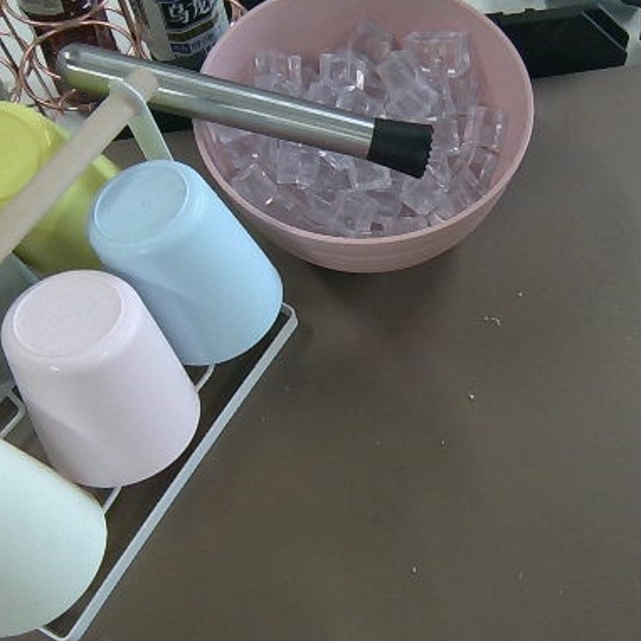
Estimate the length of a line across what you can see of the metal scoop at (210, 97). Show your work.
True span ≈ 20.5 cm
Opposite edges: (57, 59), (429, 152)
Span in pixels = √((429 - 57)² + (152 - 59)²) = 383 px
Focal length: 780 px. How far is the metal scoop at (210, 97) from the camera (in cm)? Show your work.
Distance = focal length × true span / span in pixels = 780 × 20.5 / 383 = 41.7 cm
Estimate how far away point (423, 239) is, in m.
0.428
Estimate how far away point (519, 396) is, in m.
0.487
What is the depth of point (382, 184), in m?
0.486
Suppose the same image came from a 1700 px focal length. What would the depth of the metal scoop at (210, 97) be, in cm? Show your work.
Distance = focal length × true span / span in pixels = 1700 × 20.5 / 383 = 91.0 cm
